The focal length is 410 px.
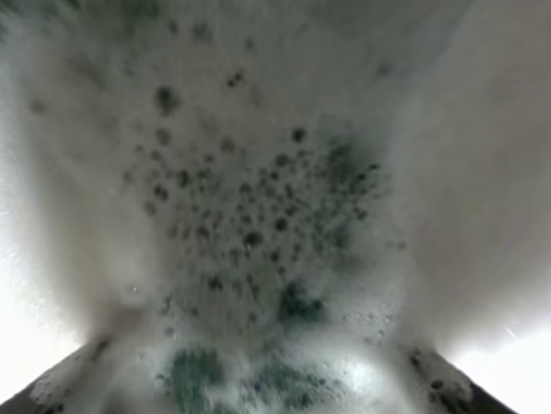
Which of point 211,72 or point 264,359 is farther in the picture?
point 264,359

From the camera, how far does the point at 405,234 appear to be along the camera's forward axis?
84 mm

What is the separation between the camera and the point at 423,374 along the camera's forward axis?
0.258ft

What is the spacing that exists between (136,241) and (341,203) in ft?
0.131

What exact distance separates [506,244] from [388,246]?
0.080 ft

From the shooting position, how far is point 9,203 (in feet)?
0.239

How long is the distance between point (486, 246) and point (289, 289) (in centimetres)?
4.1

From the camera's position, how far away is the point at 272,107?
0.070 metres

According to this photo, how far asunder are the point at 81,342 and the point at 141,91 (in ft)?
0.182

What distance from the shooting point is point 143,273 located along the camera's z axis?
3.16 inches

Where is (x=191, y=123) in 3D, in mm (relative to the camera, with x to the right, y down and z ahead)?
(-15, -14, 70)

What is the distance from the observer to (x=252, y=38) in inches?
2.55

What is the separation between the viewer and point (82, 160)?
0.072m

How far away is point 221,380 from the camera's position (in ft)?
0.288

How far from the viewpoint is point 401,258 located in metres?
0.085

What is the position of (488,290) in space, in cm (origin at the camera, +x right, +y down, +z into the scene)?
(4.6, 1.8, 9.0)

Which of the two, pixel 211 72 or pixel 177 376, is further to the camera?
pixel 177 376

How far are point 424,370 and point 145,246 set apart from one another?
5.8 cm

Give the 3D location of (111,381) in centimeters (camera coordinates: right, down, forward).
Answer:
(-3.4, 3.7, 8.4)
